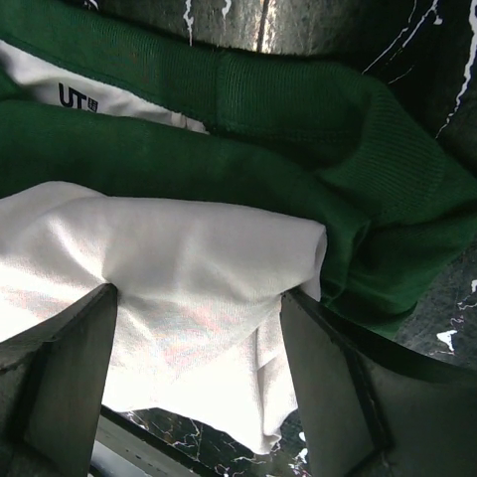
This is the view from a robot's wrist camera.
Operator: Does the green cloth at pixel (310,139) appear on the left or right relative to the tool tip?
Robot: Right.
